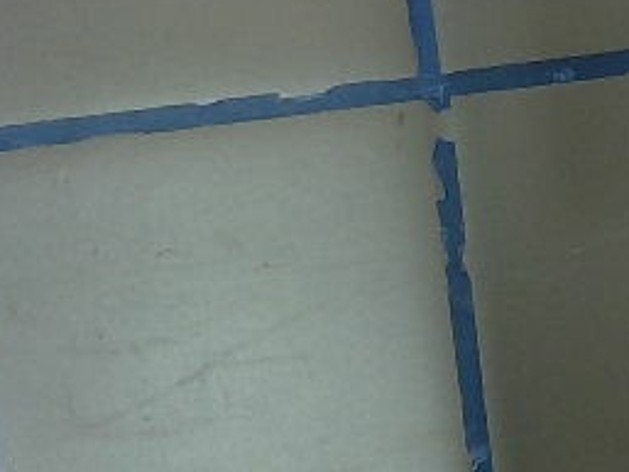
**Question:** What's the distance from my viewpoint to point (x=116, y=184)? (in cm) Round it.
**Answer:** 48 cm

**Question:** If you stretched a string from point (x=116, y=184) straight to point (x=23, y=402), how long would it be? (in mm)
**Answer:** 101 mm

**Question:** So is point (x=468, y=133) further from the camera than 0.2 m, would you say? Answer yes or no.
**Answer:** yes

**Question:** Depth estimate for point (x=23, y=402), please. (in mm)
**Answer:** 491 mm

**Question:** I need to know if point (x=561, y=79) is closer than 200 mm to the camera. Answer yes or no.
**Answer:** no

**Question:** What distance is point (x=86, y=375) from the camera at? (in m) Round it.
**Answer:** 0.49 m

